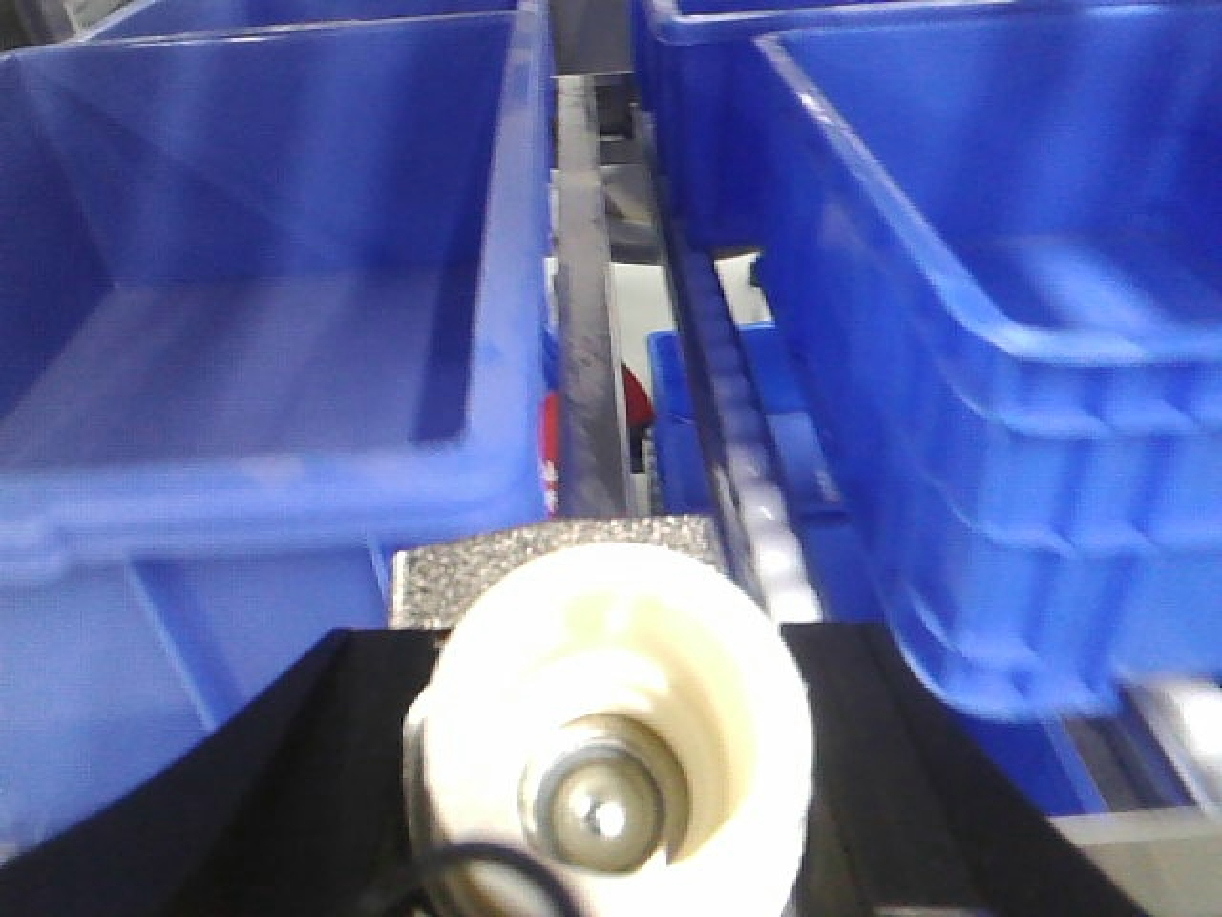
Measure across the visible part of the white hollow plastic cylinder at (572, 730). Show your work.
Physical span ≈ 3.6 cm
Endpoints: (422, 730), (810, 730)
Span in pixels = 810 − 422 = 388 px
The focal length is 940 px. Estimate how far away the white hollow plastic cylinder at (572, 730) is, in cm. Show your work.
Depth = focal length × physical span ÷ span in pixels = 940 × 3.6 ÷ 388 = 8.7 cm
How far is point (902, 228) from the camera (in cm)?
35.5
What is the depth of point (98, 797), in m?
0.319
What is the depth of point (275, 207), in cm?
68.1
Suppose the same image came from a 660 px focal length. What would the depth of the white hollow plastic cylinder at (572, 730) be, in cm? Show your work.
Depth = focal length × physical span ÷ span in pixels = 660 × 3.6 ÷ 388 = 6.1 cm
